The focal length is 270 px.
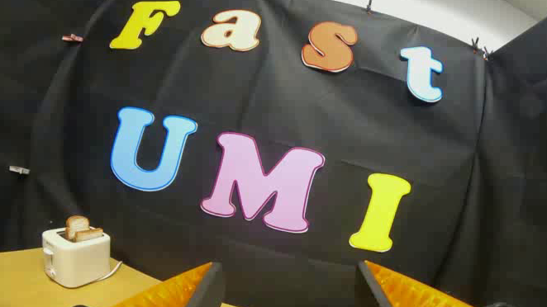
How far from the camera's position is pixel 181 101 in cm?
88.6

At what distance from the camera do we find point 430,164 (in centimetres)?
81.4

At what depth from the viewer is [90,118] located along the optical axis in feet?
2.970

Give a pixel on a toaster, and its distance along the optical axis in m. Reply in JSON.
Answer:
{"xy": [76, 256], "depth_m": 0.517}

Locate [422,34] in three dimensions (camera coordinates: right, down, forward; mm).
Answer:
(609, -580, 904)

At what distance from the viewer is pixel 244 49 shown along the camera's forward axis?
0.911 m

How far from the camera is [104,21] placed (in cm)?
99.5

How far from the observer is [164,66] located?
0.917 m

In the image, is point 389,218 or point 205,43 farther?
point 205,43

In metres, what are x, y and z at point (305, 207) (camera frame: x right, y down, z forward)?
(0.095, 0.189, 0.806)

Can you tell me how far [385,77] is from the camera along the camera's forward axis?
2.864 ft

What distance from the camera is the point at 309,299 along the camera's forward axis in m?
0.756

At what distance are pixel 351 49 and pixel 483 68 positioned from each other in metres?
0.629

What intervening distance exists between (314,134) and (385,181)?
0.952 ft

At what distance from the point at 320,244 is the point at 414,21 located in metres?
1.123

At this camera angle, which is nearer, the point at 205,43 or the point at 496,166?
the point at 496,166

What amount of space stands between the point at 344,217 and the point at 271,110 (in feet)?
1.485
